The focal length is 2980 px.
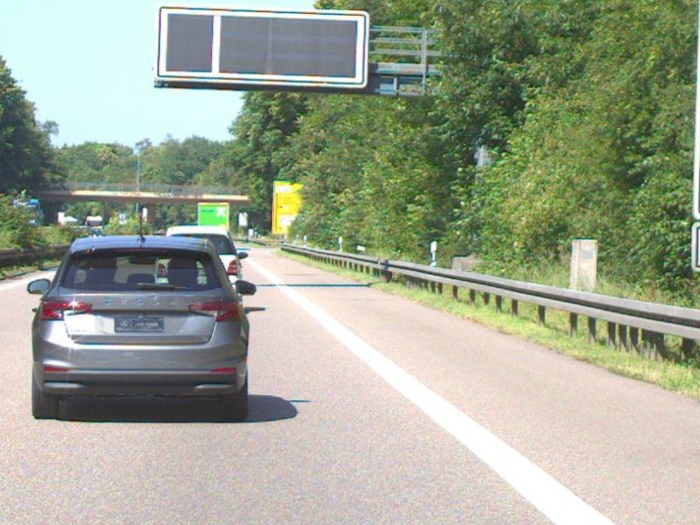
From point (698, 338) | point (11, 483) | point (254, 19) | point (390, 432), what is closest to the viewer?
point (11, 483)

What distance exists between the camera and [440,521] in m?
15.4

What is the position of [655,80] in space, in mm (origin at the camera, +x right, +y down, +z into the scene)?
(4584, -2724, 44943)

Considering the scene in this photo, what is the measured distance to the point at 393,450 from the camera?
19.8 metres

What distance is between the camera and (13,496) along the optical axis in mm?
16389

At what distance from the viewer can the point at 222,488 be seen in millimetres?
17141

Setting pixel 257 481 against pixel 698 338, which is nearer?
pixel 257 481

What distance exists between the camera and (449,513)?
1577 centimetres

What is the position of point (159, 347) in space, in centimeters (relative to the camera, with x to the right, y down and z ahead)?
(-140, 62, 2189)

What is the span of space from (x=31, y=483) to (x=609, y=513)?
3446 mm

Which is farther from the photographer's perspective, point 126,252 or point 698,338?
point 698,338

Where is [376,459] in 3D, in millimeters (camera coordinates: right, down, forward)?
(169, 1260, 19235)

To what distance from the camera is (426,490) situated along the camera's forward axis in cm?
1685

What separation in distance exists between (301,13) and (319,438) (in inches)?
2276

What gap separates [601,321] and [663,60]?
6.19m

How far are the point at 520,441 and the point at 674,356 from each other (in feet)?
40.0

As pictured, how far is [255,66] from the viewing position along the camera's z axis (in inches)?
3097

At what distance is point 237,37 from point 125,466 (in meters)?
60.1

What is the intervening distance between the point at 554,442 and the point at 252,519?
5813 millimetres

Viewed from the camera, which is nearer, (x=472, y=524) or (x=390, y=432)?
(x=472, y=524)

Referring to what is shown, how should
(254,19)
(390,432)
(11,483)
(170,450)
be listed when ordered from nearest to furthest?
(11,483)
(170,450)
(390,432)
(254,19)

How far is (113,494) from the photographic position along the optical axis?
1668 centimetres

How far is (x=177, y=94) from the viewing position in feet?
258
